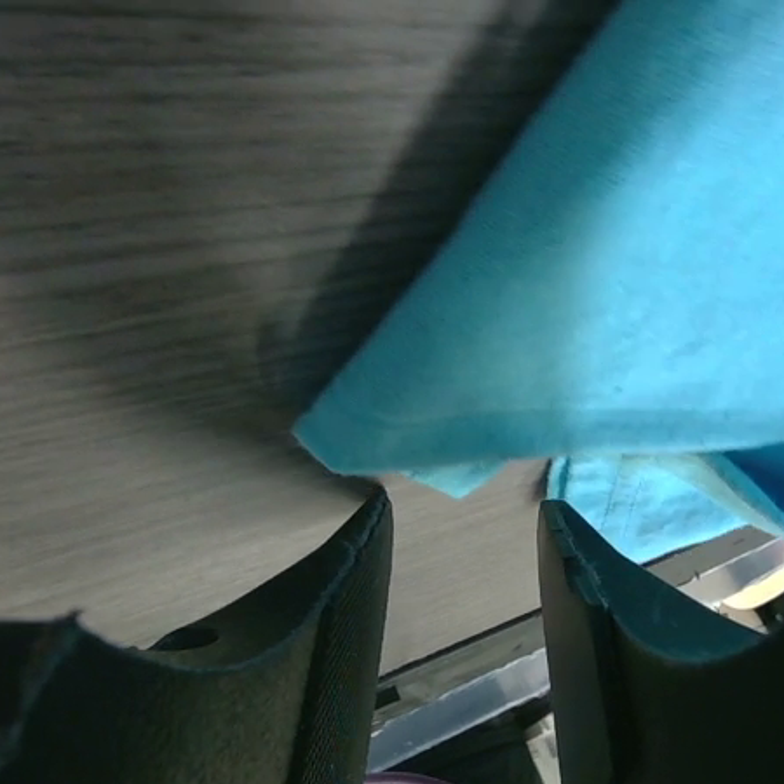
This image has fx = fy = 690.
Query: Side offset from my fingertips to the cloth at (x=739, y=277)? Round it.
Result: Right 0.04 m.
